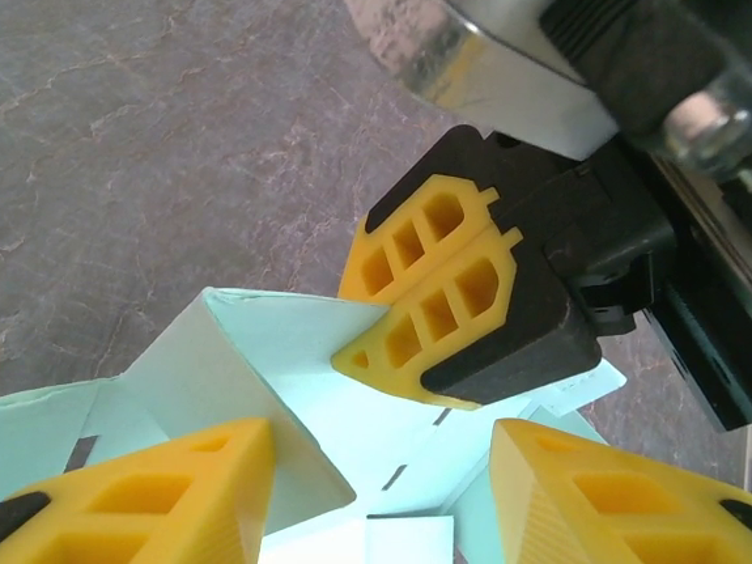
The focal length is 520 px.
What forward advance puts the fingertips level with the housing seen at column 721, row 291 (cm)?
1.5 centimetres
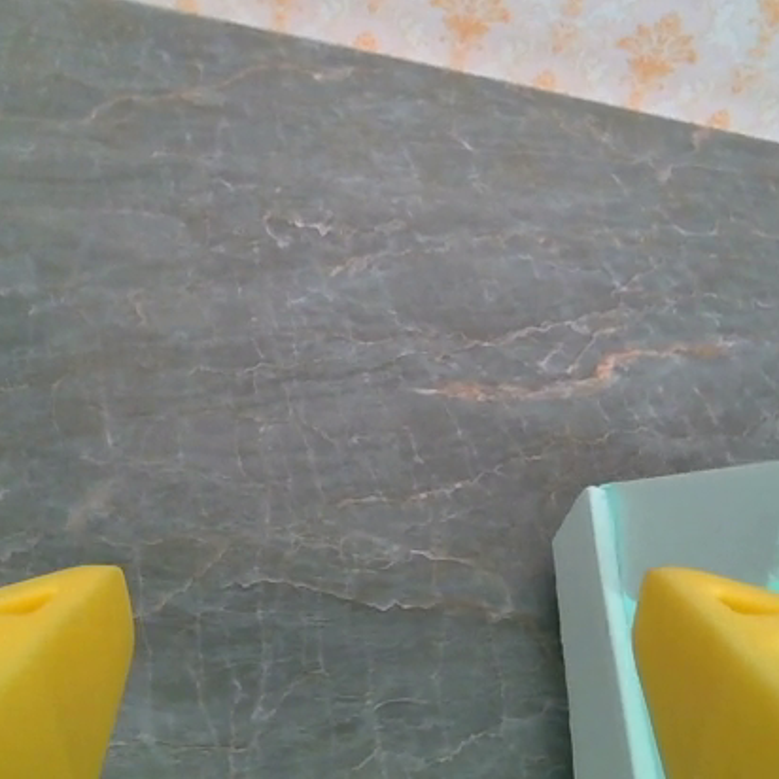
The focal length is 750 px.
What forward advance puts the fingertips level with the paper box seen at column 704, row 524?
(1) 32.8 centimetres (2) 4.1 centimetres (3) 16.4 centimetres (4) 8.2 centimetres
4
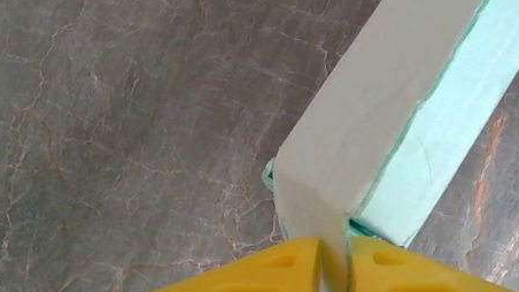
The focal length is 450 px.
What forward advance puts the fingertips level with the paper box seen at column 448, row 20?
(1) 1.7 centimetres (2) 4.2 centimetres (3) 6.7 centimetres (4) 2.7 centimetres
2
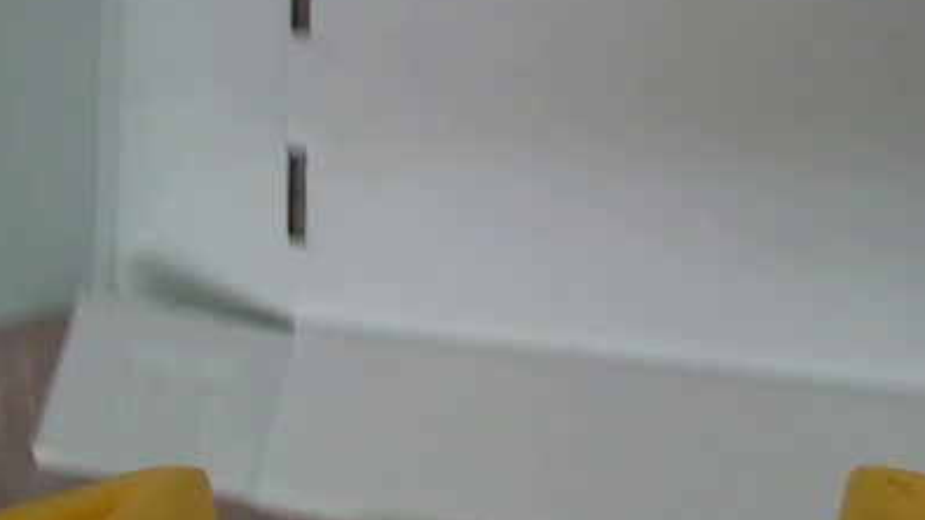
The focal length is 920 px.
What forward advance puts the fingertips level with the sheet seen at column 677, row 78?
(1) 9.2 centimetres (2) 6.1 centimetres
1
